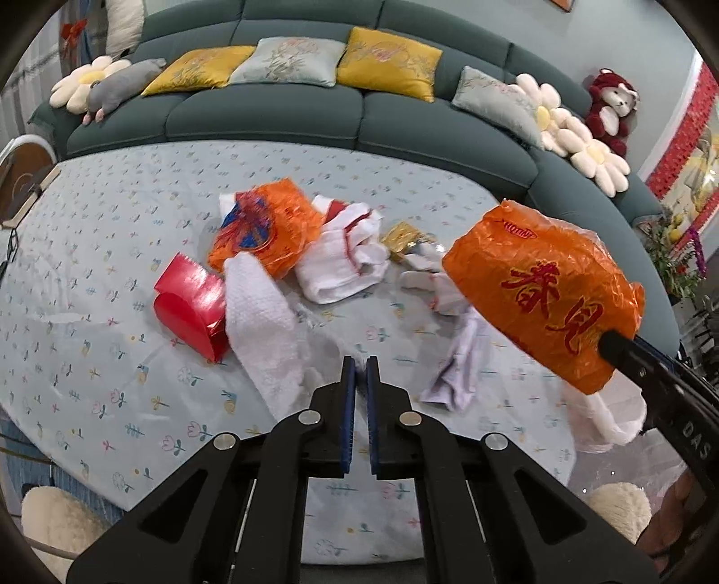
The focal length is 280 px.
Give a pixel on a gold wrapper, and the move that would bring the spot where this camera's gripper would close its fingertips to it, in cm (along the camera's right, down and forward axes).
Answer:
[405,238], offset (5.5, -10.0, 20.3)

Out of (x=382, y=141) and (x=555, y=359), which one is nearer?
(x=555, y=359)

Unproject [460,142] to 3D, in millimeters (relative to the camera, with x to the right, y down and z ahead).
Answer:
(336, -501, 789)

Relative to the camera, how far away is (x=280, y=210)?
0.24 meters

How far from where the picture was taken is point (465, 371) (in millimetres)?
257

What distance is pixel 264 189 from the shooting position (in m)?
0.26

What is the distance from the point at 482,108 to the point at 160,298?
117.2cm

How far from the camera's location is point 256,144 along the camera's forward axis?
1.426ft

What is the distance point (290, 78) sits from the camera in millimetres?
753

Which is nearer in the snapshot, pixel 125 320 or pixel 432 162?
pixel 125 320

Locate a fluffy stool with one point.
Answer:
(50, 521)

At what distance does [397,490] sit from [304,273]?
22.1cm

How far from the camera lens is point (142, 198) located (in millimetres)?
314

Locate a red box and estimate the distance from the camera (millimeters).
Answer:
[191, 306], 202 millimeters

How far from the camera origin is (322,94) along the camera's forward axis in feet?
2.48

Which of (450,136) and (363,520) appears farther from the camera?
(450,136)

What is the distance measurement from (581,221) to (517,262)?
2.716 feet

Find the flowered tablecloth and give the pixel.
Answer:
[113, 216]

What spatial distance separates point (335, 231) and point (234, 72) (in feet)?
3.31

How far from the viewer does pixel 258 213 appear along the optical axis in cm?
25.0

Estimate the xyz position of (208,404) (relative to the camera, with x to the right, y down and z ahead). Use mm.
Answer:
(-130, 96, 197)
